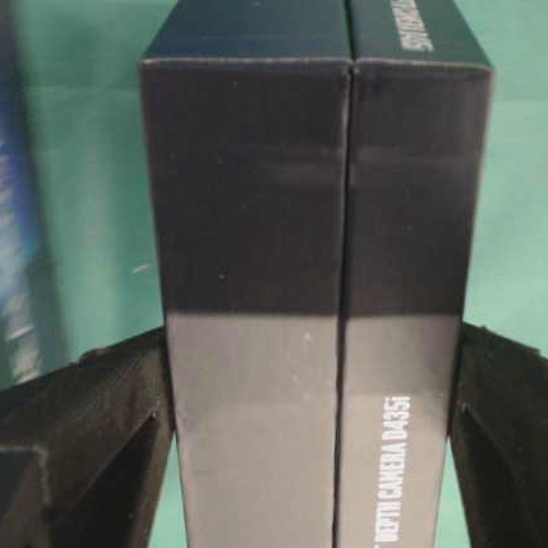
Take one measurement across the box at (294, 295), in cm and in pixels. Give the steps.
Physical size ≈ 4.7 cm
Endpoints: (162, 295), (464, 295)
Size in the image = 464 − 162 = 302 px
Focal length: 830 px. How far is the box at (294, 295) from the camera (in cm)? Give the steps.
Depth = focal length × physical size / size in the image = 830 × 4.7 / 302 = 12.9 cm
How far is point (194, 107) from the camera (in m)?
0.111
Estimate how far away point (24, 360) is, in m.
0.241
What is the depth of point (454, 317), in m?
0.134
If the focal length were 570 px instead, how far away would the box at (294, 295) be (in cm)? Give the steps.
Depth = focal length × physical size / size in the image = 570 × 4.7 / 302 = 8.9 cm
